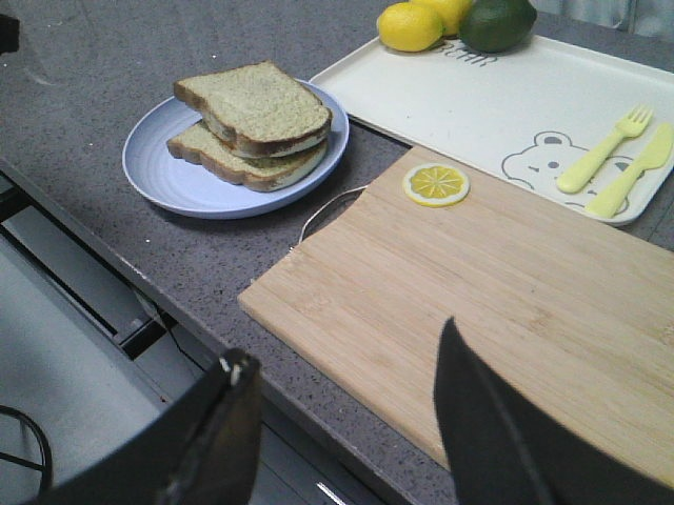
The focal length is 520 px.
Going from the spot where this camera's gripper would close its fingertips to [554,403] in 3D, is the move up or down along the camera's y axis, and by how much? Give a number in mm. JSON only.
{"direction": "down", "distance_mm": 69}

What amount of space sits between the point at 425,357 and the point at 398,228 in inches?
4.81

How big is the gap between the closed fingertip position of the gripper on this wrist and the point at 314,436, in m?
0.262

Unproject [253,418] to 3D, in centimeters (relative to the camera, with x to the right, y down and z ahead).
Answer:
(-1.7, 3.9, 11.3)

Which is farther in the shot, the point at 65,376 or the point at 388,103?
the point at 65,376

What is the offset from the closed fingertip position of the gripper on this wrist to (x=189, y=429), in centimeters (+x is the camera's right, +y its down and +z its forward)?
(-2.5, -0.3, -3.7)

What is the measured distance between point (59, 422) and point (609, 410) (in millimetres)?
1334

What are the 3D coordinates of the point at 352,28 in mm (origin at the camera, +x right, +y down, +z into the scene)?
(26, -296, 729)

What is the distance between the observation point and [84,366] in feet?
4.576

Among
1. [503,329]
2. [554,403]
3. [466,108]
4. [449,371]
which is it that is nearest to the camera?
[449,371]

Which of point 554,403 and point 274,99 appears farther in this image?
point 274,99

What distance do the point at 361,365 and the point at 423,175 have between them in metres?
0.201

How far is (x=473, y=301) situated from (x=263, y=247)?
183mm

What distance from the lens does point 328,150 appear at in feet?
1.724

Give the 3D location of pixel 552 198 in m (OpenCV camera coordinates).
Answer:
(0.195, -0.037, 0.465)

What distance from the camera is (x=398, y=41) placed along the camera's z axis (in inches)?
25.34

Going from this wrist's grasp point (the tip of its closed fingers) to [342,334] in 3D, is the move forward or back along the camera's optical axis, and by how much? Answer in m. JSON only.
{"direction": "forward", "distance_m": 0.251}

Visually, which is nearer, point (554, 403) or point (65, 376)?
point (554, 403)

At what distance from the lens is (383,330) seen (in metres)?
0.368

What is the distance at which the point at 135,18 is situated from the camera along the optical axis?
2.640 ft

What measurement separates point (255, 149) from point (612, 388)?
33.3 cm

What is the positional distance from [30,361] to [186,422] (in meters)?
1.585

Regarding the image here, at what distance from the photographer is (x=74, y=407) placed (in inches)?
51.75

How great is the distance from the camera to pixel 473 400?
0.090 metres

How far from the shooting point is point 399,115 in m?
0.573

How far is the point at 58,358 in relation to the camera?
1418 millimetres

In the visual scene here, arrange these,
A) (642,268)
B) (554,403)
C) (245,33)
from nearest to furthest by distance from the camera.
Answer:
(554,403)
(642,268)
(245,33)
